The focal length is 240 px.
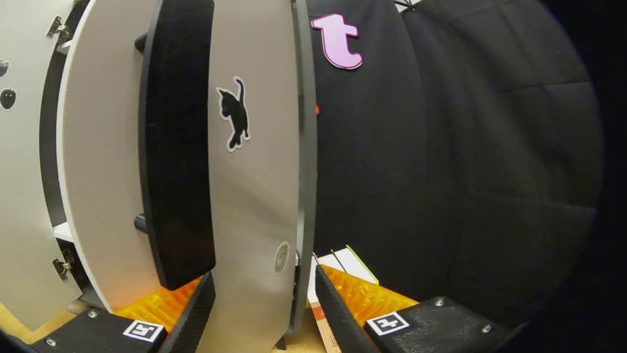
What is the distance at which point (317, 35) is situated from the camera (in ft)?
2.152

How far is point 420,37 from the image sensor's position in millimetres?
729

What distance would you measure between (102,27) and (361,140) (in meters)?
0.735

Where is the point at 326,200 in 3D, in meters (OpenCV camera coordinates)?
(0.044, 0.087, 0.747)

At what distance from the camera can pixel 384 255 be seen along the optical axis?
2.720 feet

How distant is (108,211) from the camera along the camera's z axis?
2.88 inches

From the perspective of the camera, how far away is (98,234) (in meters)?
0.067

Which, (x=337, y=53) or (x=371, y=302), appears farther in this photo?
(x=337, y=53)

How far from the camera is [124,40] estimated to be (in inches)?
2.48

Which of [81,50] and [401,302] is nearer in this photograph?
[81,50]

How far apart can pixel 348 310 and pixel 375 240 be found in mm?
770

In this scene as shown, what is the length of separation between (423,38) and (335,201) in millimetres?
842

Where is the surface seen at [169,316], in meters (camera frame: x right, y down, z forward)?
(-0.058, 0.074, 0.070)

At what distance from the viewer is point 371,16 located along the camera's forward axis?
680 millimetres

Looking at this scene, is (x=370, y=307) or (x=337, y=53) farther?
(x=337, y=53)

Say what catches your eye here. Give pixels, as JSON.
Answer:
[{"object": "small box", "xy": [346, 260]}, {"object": "long black vertical handle", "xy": [175, 134]}, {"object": "black cat sticker", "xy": [234, 112]}]

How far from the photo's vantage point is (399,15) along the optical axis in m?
0.695
